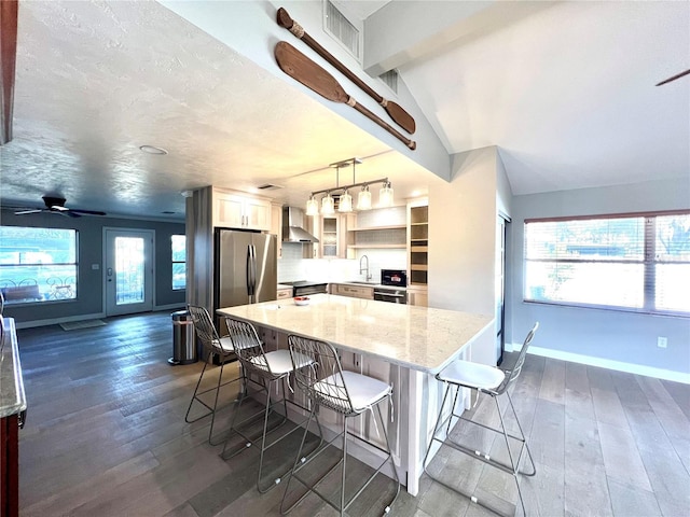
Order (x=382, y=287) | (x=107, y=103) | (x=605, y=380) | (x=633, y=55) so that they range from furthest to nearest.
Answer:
(x=382, y=287) > (x=605, y=380) > (x=633, y=55) > (x=107, y=103)

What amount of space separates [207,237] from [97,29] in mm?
2826

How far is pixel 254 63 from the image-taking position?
1.34 m

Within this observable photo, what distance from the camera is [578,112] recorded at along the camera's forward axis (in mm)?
2479

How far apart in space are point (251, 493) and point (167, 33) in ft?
7.83

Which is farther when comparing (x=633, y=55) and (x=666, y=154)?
(x=666, y=154)

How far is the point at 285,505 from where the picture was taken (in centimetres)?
162

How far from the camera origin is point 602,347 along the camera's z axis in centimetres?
370

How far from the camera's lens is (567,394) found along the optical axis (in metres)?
2.97

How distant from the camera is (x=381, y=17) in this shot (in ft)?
6.21

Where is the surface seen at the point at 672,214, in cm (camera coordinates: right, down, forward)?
(381, -51, 332)

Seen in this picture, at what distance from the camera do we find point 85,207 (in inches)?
223

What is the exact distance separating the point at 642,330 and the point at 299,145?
178 inches

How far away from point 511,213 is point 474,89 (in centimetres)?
248

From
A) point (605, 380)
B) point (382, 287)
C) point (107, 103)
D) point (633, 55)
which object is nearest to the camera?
point (107, 103)

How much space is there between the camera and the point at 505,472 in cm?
188

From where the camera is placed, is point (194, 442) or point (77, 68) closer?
point (77, 68)

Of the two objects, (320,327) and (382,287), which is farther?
(382,287)

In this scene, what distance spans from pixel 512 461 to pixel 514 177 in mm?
3246

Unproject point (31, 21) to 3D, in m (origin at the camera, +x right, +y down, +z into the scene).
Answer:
(-1.17, -0.88, 1.06)

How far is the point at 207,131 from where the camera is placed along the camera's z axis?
2.05 metres

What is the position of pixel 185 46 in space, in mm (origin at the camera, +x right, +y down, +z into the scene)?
(-687, -916, 1233)

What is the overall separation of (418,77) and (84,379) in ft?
15.3
